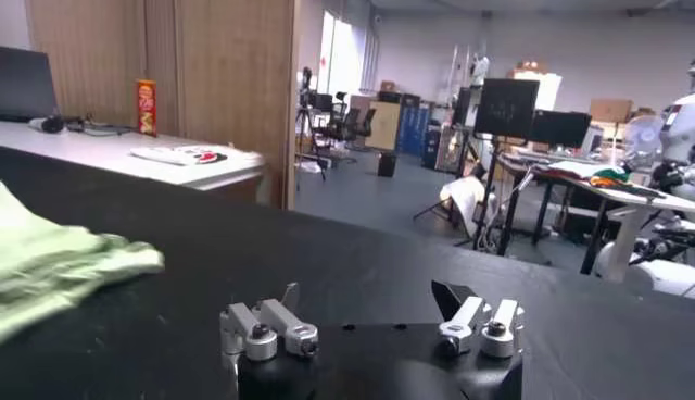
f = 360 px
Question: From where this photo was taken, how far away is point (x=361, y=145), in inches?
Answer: 294.2 in

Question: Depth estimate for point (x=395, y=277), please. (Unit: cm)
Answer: 47.6 cm

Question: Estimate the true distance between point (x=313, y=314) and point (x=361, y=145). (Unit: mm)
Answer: 7231 mm

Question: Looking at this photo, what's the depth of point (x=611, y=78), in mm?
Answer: 6061 mm

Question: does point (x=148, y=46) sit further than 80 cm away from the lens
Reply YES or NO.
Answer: YES

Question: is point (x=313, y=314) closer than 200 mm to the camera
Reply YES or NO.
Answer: NO

